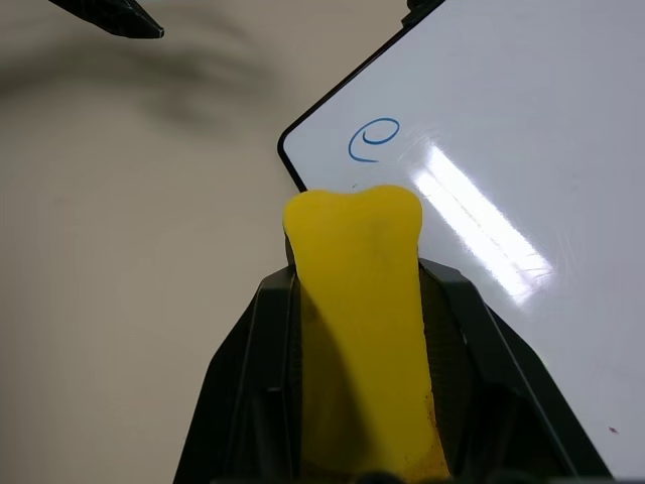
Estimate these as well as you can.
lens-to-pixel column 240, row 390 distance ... 0.062 meters
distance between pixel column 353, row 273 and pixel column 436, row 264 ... 0.020 meters
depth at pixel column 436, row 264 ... 0.095 meters
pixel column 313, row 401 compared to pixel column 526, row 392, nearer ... pixel column 526, row 392
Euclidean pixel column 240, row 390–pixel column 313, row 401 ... 0.027 meters
